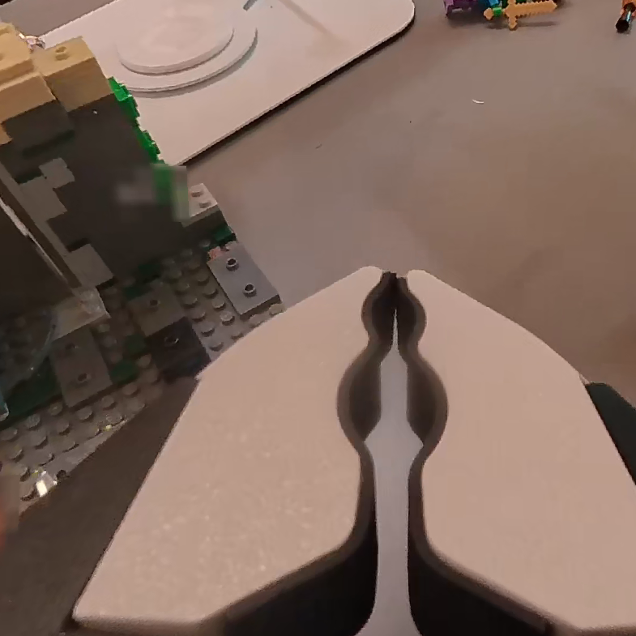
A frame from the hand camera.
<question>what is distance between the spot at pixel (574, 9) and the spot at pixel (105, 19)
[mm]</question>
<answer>~269 mm</answer>
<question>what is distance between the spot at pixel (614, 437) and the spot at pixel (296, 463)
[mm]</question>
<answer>~42 mm</answer>
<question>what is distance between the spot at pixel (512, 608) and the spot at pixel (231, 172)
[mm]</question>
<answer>~266 mm</answer>
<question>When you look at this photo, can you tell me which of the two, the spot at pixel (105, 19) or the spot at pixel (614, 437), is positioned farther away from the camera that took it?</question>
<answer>It would be the spot at pixel (105, 19).</answer>
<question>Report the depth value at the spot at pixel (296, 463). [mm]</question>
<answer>It's 82 mm away.</answer>
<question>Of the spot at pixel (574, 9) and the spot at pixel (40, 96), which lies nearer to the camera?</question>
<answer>The spot at pixel (40, 96), it seems.</answer>
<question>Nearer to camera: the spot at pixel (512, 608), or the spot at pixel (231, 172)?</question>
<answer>I'd say the spot at pixel (512, 608).</answer>
